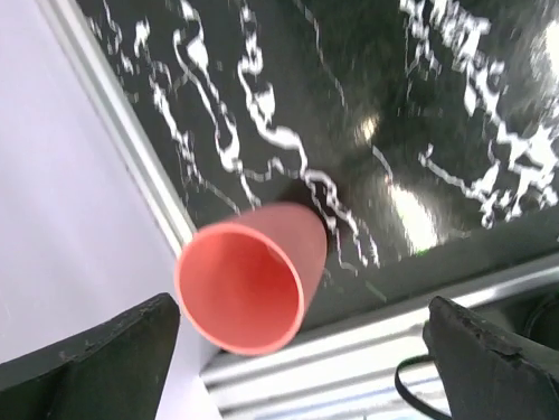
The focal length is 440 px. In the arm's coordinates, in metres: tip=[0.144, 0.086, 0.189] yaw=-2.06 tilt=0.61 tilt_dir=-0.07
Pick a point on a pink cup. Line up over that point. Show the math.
Pink cup: at (247, 272)
Where the gripper would land: (376, 200)
Offset right in the picture ≈ -0.082 m
Offset up in the picture ≈ -0.049 m
Picture right, in the arm's axes = (cos(yaw), sin(yaw)) = (cos(-2.06), sin(-2.06)) = (-0.470, -0.883)
Picture up, in the arm's axes = (-sin(yaw), cos(yaw)) = (0.883, -0.470)
Move = offset right × picture right + offset up × picture up = -0.082 × (-0.470, -0.883) + (-0.049) × (0.883, -0.470) = (-0.005, 0.095) m
New position = tip + move = (0.144, 0.086) + (-0.005, 0.095) = (0.139, 0.181) m
Length of the move = √((-0.005)² + 0.095²) = 0.095 m
Lined up to begin with (within 0.02 m)? 0.095 ≥ 0.02, so no
